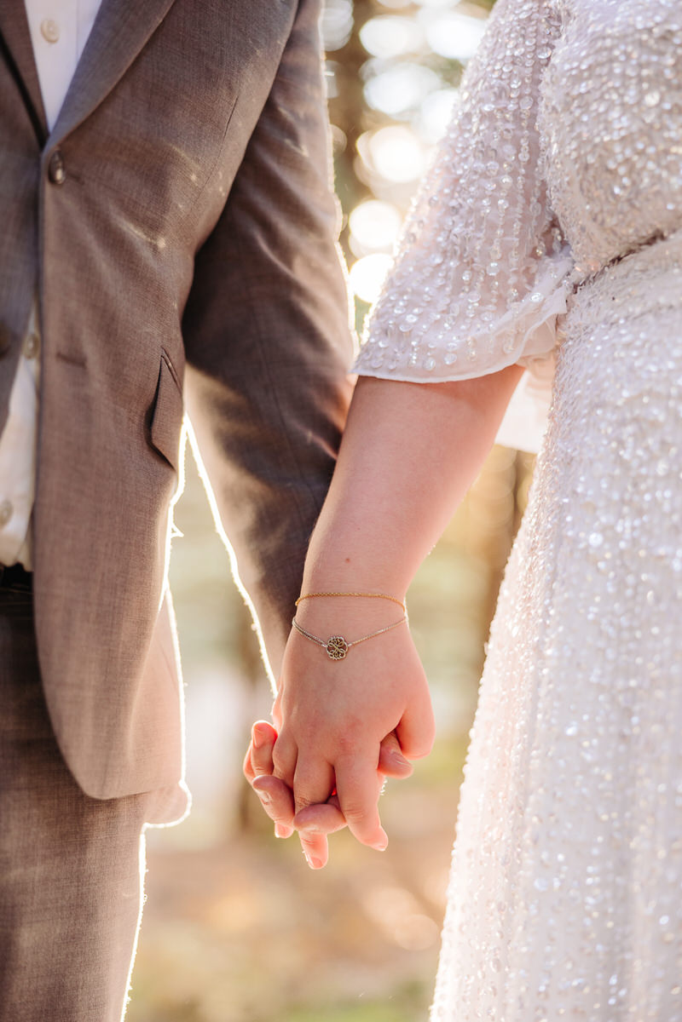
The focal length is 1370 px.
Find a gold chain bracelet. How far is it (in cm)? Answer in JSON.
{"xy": [341, 643], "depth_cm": 82.3}
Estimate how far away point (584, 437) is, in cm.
78.5
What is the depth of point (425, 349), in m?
0.865
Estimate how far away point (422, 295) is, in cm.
89.4
